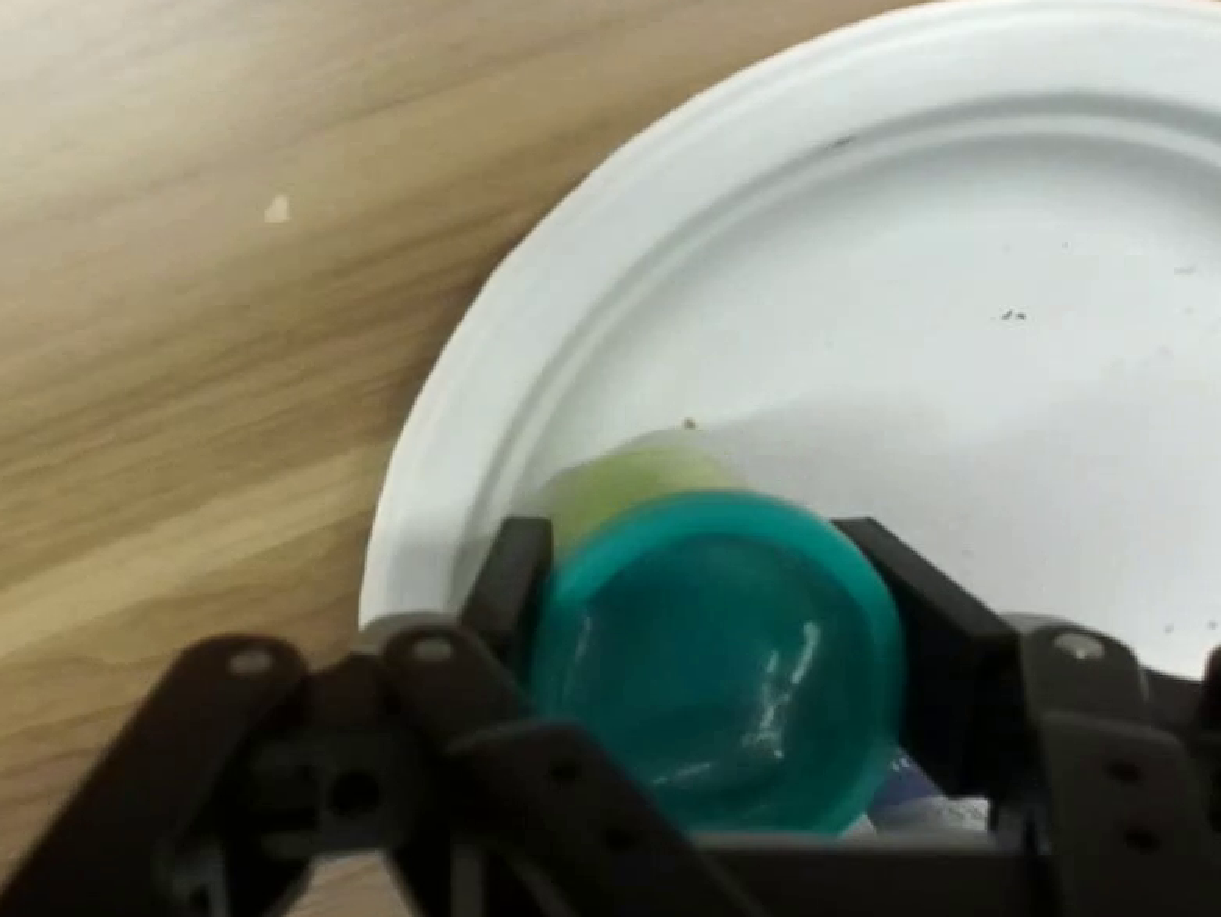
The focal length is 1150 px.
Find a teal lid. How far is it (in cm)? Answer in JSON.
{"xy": [725, 669], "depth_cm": 16.1}
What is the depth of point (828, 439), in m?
0.209
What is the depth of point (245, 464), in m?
0.206
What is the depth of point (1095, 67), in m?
0.174
